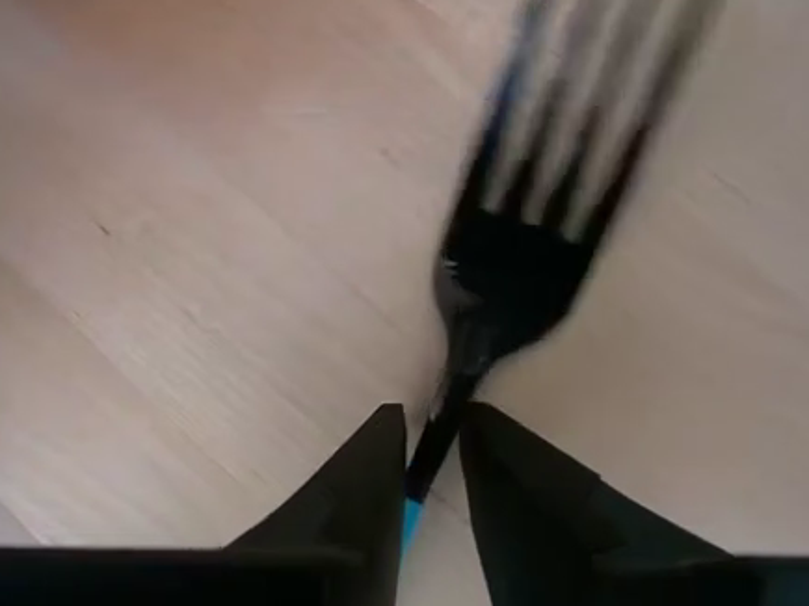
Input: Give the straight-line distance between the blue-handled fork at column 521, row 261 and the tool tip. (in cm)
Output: It's 3.4 cm.
